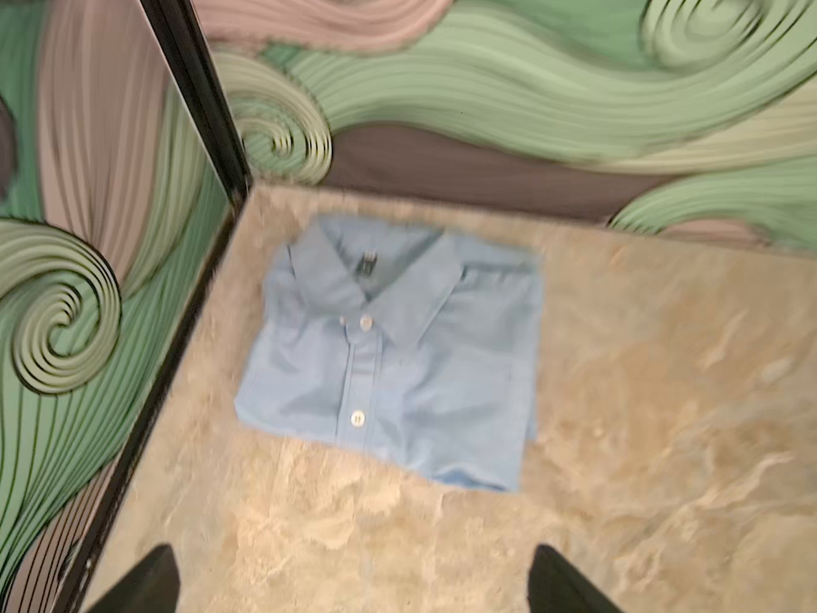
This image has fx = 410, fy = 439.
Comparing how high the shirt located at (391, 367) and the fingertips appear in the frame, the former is higher.
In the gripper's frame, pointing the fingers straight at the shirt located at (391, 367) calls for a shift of 4.0 centimeters to the right and 10.1 centimeters down.
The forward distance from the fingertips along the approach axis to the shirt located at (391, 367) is 23.8 centimeters.
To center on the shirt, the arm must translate right.
